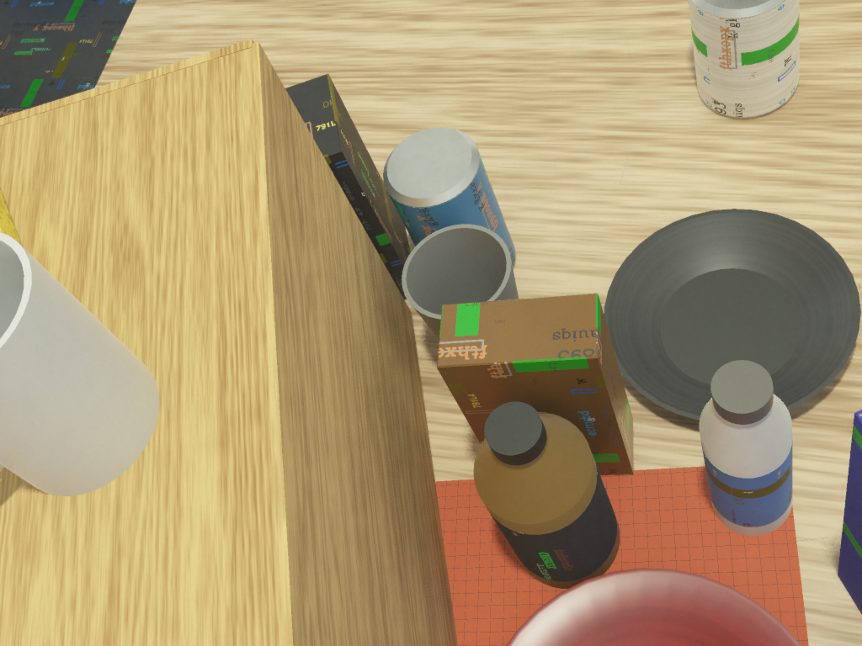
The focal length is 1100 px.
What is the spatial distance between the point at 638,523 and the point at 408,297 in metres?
0.20

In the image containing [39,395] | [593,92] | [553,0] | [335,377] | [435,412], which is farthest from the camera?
[553,0]

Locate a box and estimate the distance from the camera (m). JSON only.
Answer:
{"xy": [540, 368], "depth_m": 0.590}

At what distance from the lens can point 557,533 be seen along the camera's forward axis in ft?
1.97

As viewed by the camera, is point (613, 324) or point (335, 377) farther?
point (613, 324)

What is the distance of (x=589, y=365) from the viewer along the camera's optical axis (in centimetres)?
58.3

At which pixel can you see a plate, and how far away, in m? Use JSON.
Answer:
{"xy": [731, 308], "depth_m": 0.744}

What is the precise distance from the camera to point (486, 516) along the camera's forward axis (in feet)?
2.36

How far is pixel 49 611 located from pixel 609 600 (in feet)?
1.11

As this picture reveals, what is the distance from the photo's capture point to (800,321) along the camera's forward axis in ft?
2.38

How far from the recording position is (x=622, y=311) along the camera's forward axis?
2.457 feet

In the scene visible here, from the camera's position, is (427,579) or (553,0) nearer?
(427,579)

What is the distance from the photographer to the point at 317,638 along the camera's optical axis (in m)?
0.44

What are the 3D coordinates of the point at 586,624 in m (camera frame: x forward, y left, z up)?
(0.653, -0.092, -0.179)

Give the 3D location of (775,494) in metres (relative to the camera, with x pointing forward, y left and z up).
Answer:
(0.617, -0.193, -0.096)

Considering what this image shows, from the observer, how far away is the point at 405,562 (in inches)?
23.81

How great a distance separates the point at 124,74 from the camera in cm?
104.8

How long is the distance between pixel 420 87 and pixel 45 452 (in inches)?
22.68

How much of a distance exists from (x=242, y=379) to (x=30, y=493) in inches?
4.08
